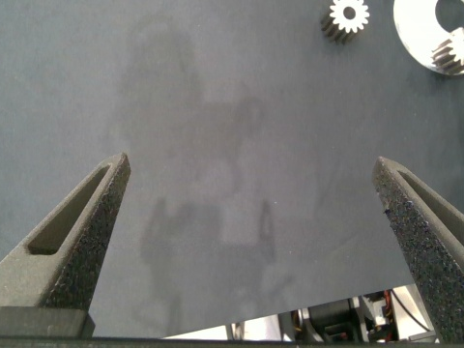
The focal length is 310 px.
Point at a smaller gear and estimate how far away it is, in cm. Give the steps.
Pixel: (344, 20)
Opposite edges: (322, 21), (367, 21)
Apparent size = 367 - 322 = 45 px
Actual size ≈ 4.7 cm
Distance = focal length · actual size / apparent size = 310 · 4.7 / 45 = 32.4 cm
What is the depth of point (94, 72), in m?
0.321
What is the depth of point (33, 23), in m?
0.318
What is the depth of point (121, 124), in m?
0.321
